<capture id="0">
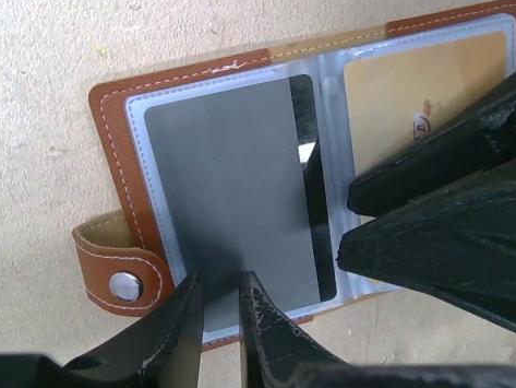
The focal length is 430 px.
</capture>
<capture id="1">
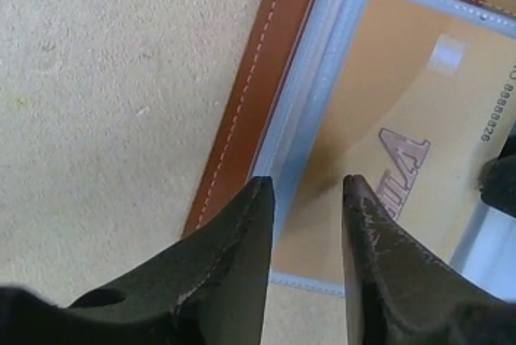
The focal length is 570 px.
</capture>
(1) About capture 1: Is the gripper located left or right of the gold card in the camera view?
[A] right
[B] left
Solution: [B] left
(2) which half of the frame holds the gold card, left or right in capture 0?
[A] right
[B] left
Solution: [A] right
